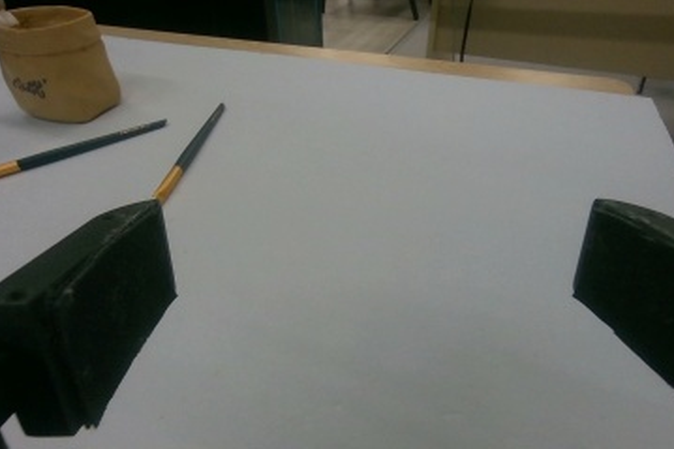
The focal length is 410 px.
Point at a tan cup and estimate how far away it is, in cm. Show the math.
Location: (62, 83)
Opposite edges: (7, 81), (102, 46)
Size in the image = √((102 - 7)² + (81 - 46)²) = 101 px
True size ≈ 8.0 cm
Distance from the camera = focal length × true size / size in the image = 410 × 8.0 / 101 = 32.5 cm
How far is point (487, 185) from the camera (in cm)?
26.8
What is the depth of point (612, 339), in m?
0.18
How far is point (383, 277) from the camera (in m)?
0.21
